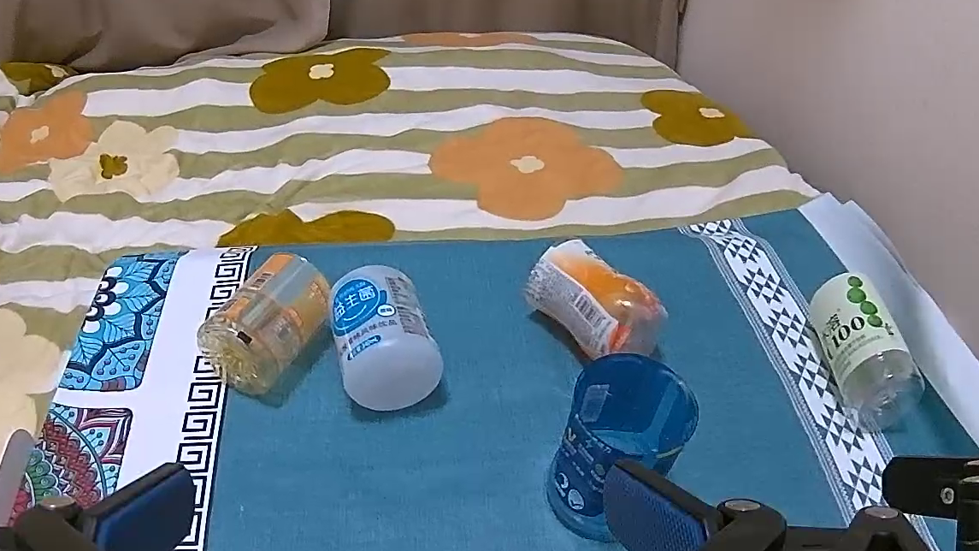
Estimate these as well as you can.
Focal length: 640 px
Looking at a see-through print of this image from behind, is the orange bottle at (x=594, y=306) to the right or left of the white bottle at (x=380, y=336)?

left

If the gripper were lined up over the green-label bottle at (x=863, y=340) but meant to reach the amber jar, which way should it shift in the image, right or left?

left

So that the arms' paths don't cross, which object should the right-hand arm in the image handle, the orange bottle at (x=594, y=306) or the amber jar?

the orange bottle

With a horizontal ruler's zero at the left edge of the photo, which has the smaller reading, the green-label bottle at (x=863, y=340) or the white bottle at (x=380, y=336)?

the white bottle

